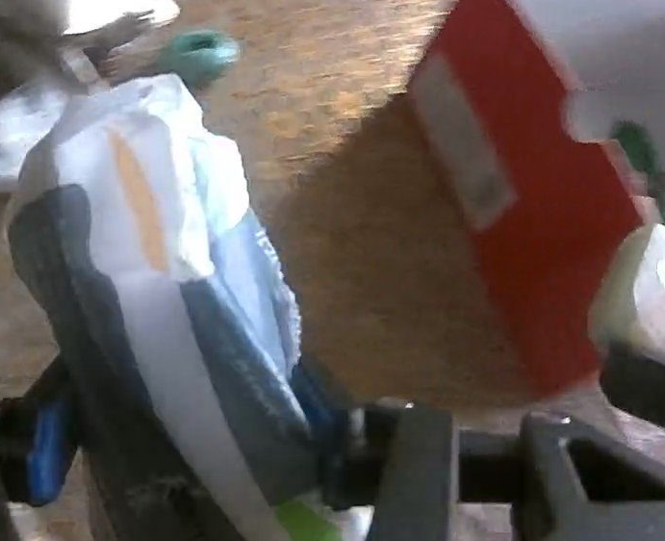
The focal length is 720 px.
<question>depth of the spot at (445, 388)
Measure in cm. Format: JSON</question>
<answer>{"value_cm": 33.5}</answer>
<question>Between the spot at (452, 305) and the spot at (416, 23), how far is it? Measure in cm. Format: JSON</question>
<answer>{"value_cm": 21.0}</answer>
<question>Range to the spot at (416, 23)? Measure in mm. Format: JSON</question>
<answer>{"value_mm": 464}</answer>
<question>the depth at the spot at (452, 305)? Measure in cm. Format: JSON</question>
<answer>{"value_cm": 35.9}</answer>
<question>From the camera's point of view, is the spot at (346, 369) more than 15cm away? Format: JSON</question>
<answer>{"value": true}</answer>
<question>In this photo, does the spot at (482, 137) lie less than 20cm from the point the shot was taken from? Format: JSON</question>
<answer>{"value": false}</answer>
